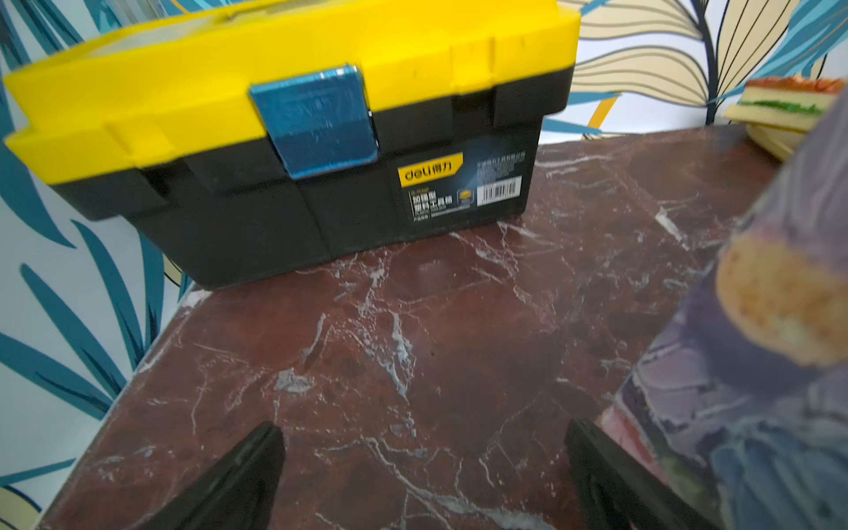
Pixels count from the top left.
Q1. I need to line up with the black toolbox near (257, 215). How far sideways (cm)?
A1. 13.2 cm to the left

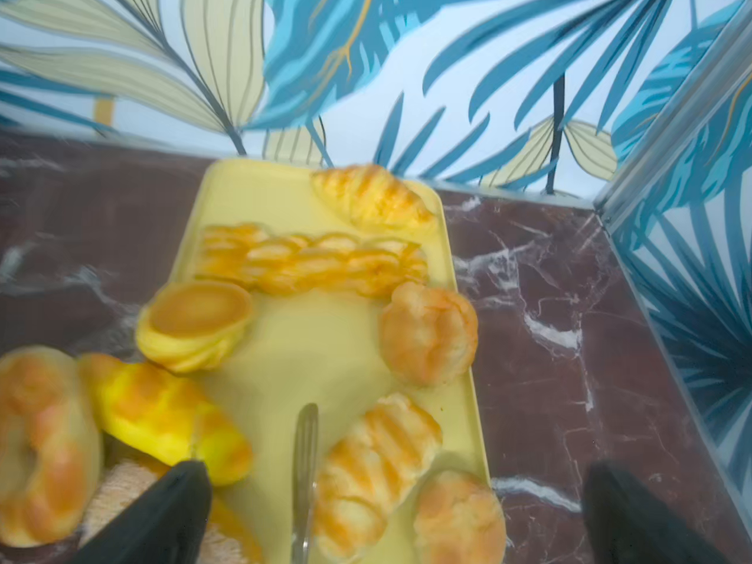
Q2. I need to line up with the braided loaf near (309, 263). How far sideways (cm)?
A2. 8.2 cm to the left

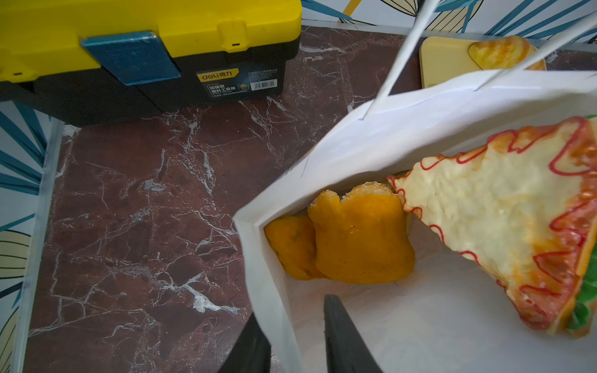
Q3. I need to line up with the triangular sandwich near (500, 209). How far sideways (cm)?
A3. 10.1 cm to the right

